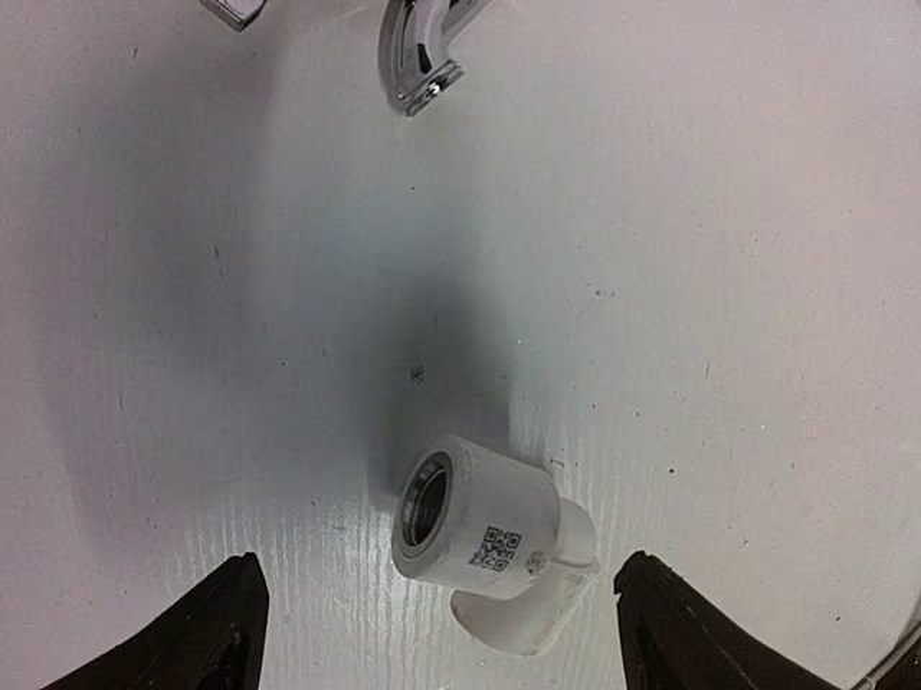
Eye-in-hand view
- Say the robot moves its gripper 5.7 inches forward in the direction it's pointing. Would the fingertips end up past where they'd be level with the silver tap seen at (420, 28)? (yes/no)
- yes
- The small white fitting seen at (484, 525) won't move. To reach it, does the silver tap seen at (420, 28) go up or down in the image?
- down
